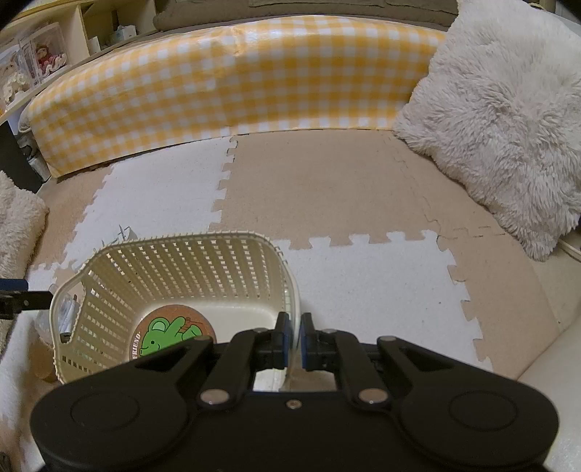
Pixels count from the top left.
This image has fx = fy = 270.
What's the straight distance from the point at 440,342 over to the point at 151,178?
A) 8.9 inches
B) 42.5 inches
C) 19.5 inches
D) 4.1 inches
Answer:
C
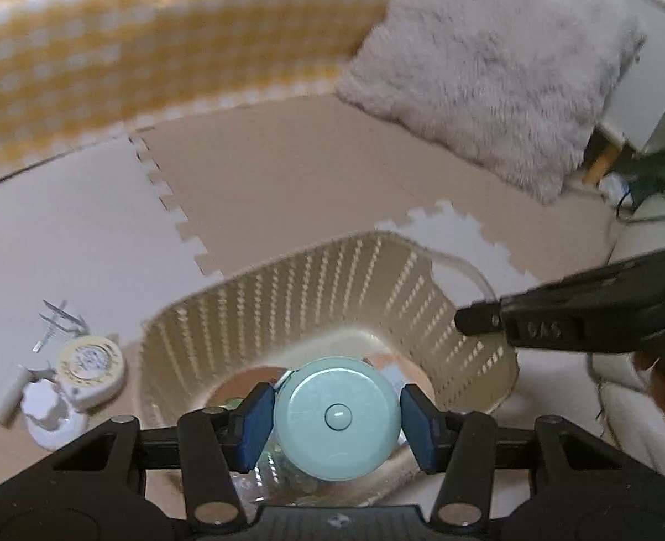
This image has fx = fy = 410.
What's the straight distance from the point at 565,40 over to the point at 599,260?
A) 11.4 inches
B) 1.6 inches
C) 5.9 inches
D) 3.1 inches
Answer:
A
